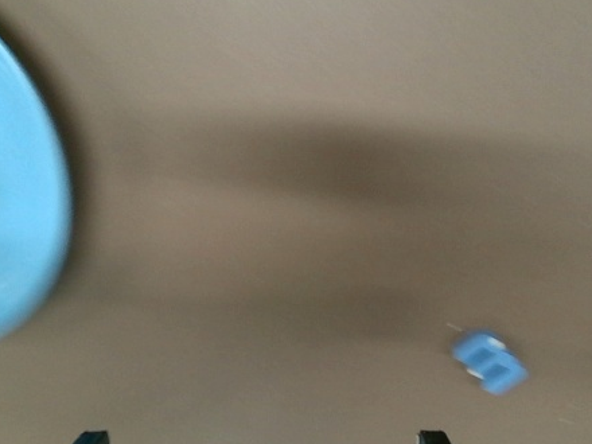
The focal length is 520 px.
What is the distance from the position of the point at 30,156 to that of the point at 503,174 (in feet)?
0.755

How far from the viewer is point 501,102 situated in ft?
0.808

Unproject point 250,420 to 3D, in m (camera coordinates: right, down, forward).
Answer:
(-0.027, 0.120, 0.310)

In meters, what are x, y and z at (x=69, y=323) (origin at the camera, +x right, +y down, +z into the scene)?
(-0.129, 0.058, 0.293)

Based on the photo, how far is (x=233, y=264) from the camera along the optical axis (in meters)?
0.278

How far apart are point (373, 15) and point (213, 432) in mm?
250

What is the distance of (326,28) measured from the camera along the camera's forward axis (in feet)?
0.785

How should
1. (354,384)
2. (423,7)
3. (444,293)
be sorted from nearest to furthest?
(423,7)
(444,293)
(354,384)

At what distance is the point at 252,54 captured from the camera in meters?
0.244

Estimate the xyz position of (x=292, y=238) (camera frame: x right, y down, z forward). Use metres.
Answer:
(-0.002, 0.009, 0.272)

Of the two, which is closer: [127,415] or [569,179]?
[569,179]

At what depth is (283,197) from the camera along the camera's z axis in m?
0.265

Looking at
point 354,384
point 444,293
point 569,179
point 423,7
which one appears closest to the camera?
point 423,7

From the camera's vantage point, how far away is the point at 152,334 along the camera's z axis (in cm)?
29.3

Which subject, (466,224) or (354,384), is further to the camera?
(354,384)

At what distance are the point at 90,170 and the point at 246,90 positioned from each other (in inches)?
3.50

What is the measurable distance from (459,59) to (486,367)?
0.541ft

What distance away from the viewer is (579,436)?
1.003ft

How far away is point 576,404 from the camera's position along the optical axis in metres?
0.298

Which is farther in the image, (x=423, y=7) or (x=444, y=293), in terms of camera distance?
(x=444, y=293)

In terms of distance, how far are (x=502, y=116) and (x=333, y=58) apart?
85 millimetres

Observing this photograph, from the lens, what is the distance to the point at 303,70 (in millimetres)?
245

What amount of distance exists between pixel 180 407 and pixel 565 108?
0.866 ft
